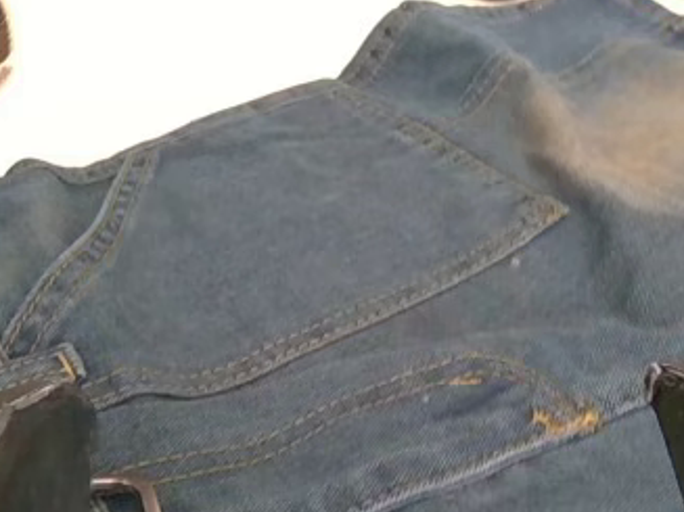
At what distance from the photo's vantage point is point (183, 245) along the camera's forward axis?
11.99 inches

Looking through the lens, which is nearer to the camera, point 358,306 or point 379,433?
point 379,433

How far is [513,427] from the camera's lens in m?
0.232

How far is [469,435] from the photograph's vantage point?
229mm

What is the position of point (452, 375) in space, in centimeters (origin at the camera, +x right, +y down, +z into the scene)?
(3.4, 3.7, 25.0)

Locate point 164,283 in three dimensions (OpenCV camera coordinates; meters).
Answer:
(-0.062, 0.010, 0.284)

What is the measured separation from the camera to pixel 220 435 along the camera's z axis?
231mm

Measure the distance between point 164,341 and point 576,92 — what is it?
0.244 m

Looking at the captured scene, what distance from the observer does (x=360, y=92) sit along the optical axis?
1.324 ft

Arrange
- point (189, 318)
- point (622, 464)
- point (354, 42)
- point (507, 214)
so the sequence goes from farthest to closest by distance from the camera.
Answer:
point (354, 42), point (507, 214), point (189, 318), point (622, 464)

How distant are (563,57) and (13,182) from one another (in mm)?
278

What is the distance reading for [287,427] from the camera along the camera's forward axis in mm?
234

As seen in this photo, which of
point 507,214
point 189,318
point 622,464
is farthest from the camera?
point 507,214

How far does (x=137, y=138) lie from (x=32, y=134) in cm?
5.0

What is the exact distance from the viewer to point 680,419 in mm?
95

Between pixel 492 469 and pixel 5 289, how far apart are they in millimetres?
162

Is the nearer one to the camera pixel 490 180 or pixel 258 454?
pixel 258 454

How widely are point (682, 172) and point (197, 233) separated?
7.85 inches

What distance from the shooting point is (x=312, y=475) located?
218 millimetres

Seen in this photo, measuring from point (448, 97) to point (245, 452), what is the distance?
0.225m

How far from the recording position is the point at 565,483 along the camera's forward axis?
217mm

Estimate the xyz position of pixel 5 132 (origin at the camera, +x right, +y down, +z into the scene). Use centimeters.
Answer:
(-15.9, -5.8, 39.1)
